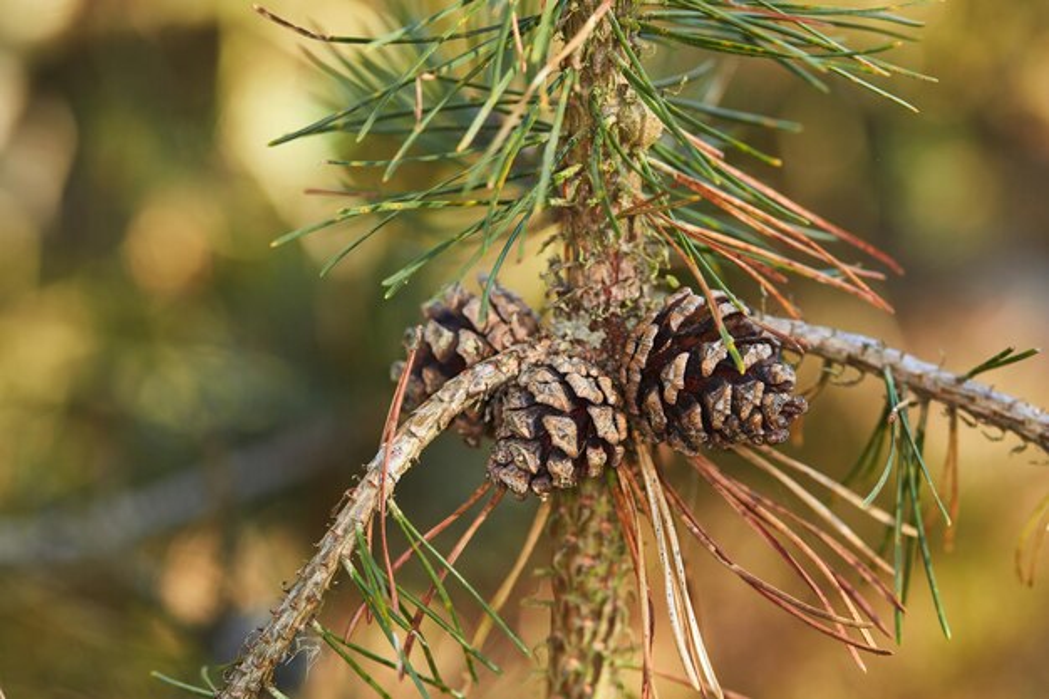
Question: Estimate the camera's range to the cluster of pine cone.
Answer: roughly 388 mm

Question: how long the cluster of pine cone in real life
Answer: roughly 97 mm

